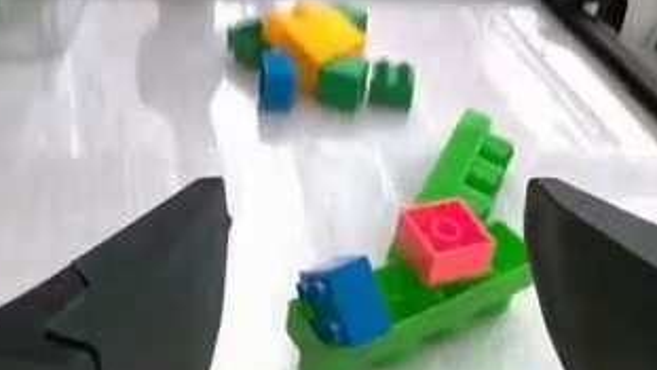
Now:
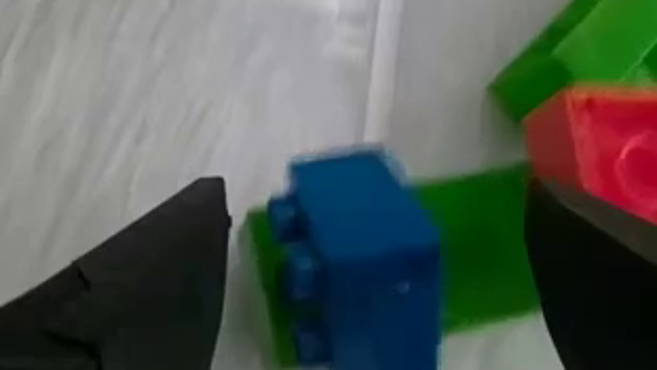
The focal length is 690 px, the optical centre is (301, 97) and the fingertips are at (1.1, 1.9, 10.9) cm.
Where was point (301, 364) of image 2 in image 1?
[329, 345]
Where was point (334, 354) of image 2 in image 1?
[351, 338]
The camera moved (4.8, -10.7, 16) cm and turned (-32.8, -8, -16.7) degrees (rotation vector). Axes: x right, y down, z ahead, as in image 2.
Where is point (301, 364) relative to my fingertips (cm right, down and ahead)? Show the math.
Match in image 1: (329, 345)
Lens distortion: small
Without the rotation = (329, 345) rotated by (32.8, 8, 16.7) degrees = (412, -45)
Parallax in y = -45 - 364 = -409 px
Pixels from centre = -45 - 97 = -142 px
Depth = (focal length · move down - pixels from centre · move ahead) / parallax = (690 · (-10.7) - (-142) · 16) / (-409) = (-7383 - (-2272)) / (-409) = -5111 / (-409) = 12.5 cm
Right of the camera = (x - centre x) · depth / focal length = (301 - 301) · 12.5 / 690 = 0.0 cm
Down from the camera = (y - centre y) · depth / focal length = (364 - 97) · 12.5 / 690 = 4.8 cm
From the fingertips = (right, down, depth) - fingertips = (0.0, 4.8, 12.5) - (1.1, 1.9, 10.9) = (-1.1, 2.9, 1.6) cm
Would closing now pinch that exact spot? no
